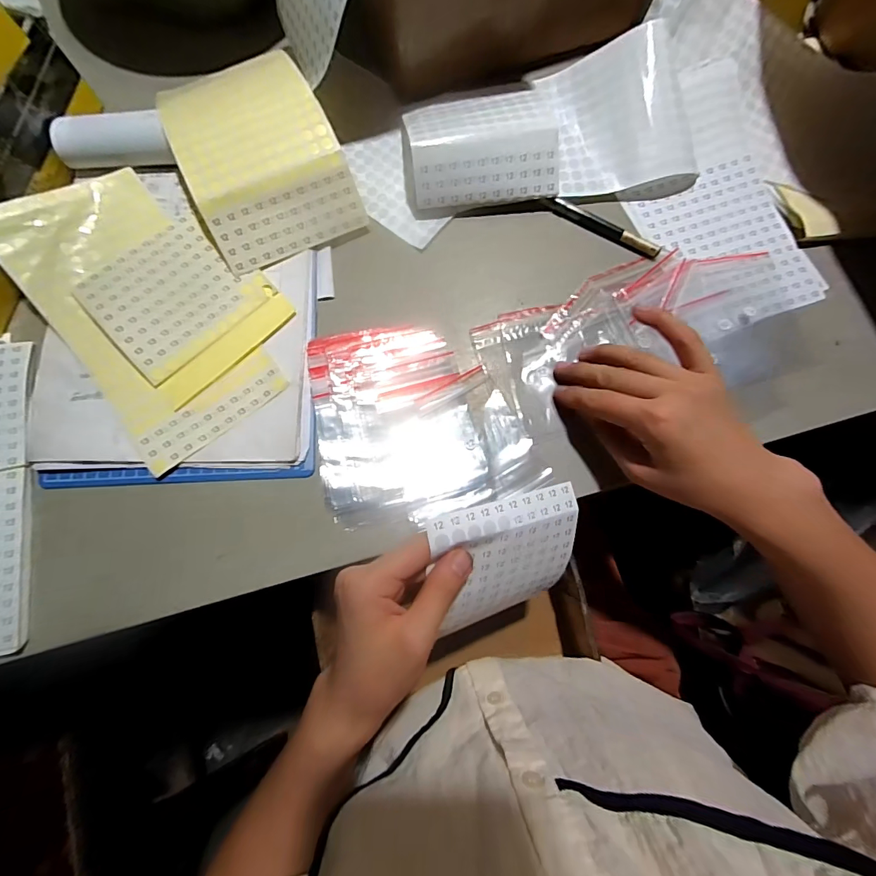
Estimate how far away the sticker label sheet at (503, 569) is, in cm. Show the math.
Endpoints: (430, 553), (578, 512)
Actual span ≈ 11.6 cm
Span in pixels = sqrt((578 - 430)^2 + (553 - 512)^2) = 154 px
Focal length ≈ 430 px
Distance from the camera = focal length * actual span / span in pixels = 430 * 11.6 / 154 = 32.4 cm
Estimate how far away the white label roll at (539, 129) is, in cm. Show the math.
Endpoints: (405, 165), (683, 103)
Actual span ≈ 24.5 cm
Span in pixels = sqrt((683 - 405)^2 + (165 - 103)^2) = 285 px
Distance from the camera = focal length * actual span / span in pixels = 430 * 24.5 / 285 = 37.0 cm
